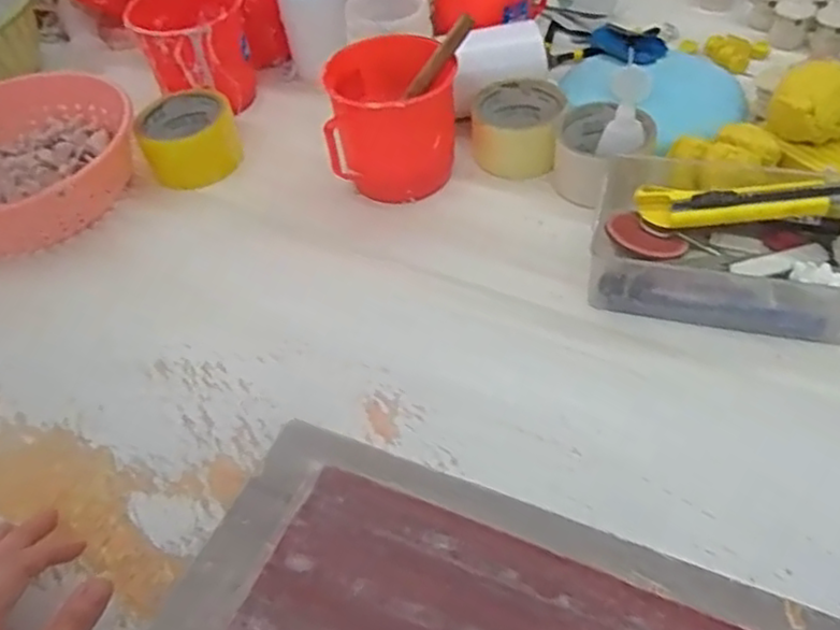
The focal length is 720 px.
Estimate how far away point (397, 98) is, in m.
0.600
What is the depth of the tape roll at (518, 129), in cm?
68.5
